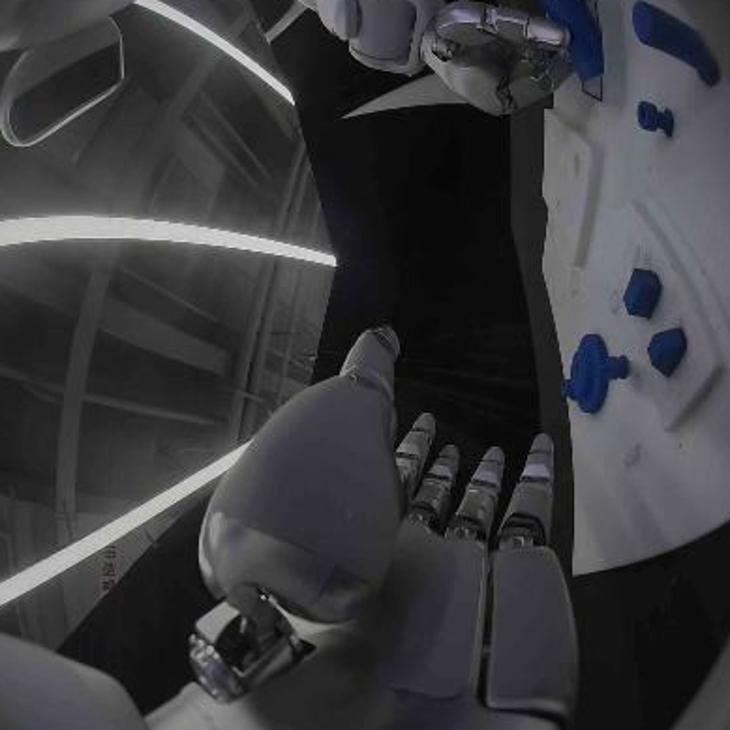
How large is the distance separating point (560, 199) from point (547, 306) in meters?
0.161

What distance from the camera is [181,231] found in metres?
1.214

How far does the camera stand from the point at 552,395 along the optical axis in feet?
1.013

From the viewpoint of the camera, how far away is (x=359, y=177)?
1364 mm

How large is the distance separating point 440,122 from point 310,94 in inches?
30.15

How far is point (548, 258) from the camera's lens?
0.306 m

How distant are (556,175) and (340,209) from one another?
159.8 cm

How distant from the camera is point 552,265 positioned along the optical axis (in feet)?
0.958

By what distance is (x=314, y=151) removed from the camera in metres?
1.372

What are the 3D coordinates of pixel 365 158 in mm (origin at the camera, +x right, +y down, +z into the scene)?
(8, -936, 1256)

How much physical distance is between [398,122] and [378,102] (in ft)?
0.437

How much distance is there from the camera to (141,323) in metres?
1.451

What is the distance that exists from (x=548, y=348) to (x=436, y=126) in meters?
1.065

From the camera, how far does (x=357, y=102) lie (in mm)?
1036

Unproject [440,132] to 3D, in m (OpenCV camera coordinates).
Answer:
(0.359, -0.865, 0.964)

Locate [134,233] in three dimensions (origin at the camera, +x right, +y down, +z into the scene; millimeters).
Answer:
(-1250, -576, 954)

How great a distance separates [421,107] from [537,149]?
906 mm

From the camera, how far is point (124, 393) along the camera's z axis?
5.095ft
